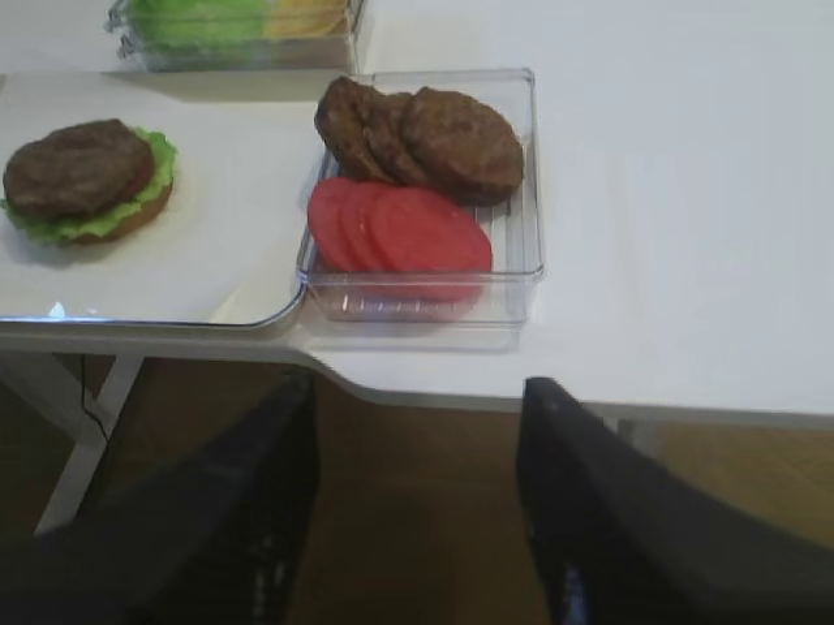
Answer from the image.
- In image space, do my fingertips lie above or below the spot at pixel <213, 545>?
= Above
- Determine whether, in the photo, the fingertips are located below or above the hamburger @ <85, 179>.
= Below
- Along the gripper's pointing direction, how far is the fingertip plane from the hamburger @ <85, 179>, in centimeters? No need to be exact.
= 30
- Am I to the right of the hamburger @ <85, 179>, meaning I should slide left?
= Yes
